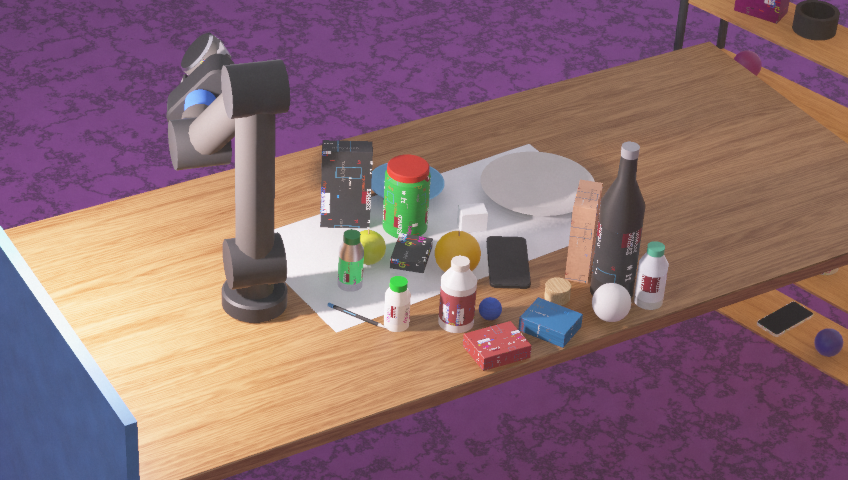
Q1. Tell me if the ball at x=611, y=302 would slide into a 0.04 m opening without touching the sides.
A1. No

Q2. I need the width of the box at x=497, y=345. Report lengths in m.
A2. ~0.10 m

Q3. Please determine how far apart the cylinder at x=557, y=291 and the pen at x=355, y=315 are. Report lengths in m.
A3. ~0.35 m

